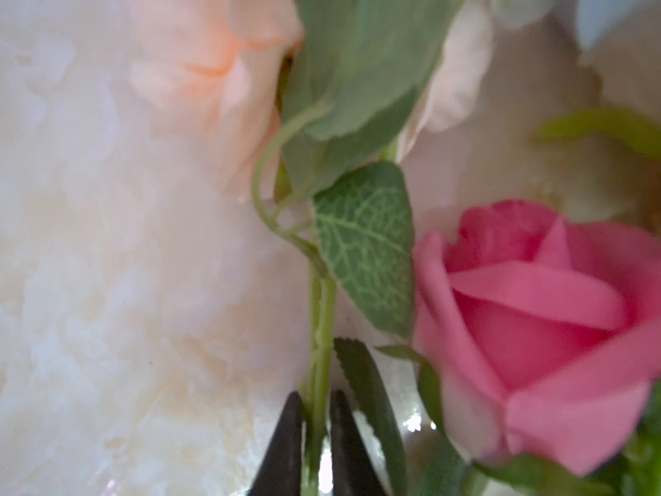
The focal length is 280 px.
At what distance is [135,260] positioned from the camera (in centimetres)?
8.8

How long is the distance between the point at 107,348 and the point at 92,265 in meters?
0.027

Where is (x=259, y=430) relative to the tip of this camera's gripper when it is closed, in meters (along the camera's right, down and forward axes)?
(-0.018, 0.009, 0.002)

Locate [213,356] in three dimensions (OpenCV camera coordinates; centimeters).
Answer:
(-4.0, 3.5, 9.3)

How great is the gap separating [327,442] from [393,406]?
25 mm

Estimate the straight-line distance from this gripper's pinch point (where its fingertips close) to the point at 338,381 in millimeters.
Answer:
12

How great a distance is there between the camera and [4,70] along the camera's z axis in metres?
0.081

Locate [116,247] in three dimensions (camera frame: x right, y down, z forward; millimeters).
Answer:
(-71, 0, 88)

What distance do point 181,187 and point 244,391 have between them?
0.068 metres

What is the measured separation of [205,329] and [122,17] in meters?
0.095

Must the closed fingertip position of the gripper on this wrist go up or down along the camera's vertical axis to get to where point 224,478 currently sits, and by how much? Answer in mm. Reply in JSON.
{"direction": "down", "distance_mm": 26}

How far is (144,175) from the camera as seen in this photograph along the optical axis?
0.086 m

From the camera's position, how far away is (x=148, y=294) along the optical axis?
0.090 meters

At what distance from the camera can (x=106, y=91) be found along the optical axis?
0.274 ft

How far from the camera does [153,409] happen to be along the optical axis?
0.093m

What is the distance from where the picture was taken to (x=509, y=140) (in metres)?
0.090

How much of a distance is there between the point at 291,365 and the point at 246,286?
30mm

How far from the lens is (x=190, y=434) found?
0.311 ft

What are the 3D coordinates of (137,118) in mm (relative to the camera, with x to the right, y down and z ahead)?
(-61, -39, 85)

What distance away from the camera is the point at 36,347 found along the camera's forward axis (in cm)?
8.9

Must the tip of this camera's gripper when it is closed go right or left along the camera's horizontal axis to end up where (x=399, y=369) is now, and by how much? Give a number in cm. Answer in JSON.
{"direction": "right", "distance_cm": 3.0}

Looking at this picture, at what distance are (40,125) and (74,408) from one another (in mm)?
90
